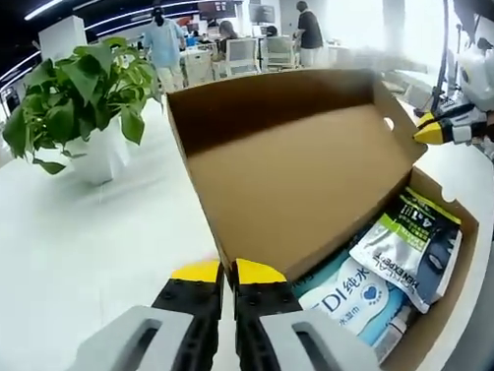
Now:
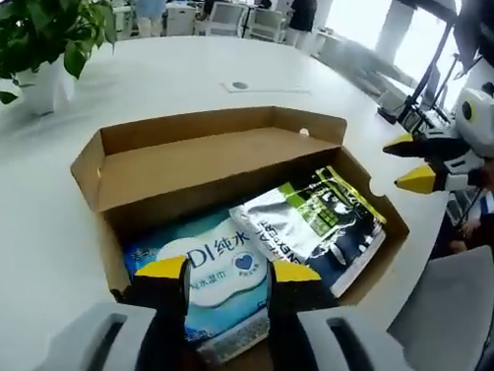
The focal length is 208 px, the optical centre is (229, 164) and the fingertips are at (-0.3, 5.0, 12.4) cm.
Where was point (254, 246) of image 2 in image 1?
[374, 277]
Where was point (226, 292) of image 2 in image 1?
[363, 322]
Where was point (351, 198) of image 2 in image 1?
[431, 210]
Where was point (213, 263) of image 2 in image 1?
[346, 302]
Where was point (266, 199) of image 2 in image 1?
[373, 233]
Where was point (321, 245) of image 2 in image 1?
[423, 259]
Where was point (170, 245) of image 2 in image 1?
[305, 297]
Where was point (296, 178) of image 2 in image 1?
[391, 209]
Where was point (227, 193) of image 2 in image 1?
[345, 239]
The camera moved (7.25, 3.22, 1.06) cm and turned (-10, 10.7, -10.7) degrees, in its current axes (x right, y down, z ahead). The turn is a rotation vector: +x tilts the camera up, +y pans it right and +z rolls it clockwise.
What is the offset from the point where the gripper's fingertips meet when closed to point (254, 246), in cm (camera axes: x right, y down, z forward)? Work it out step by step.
In image 1: (374, 277)
Lens distortion: too large to triangulate
Depth ~ 18.5 cm
Right of the camera ~ 2.4 cm
Down from the camera ~ 7.8 cm
Offset = (right, down, depth) - fingertips = (2.4, 7.8, 18.5) - (-0.3, 5.0, 12.4) = (2.7, 2.8, 6.1) cm
Between the fingers? no
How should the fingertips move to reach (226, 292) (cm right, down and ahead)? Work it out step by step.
In image 1: (363, 322)
Lens distortion: too large to triangulate
Depth ~ 15.3 cm
Right of the camera ~ -0.2 cm
Down from the camera ~ 10.9 cm
Offset = (right, down, depth) - fingertips = (-0.2, 10.9, 15.3) - (-0.3, 5.0, 12.4) = (0.1, 5.9, 2.9) cm
Between the fingers? no
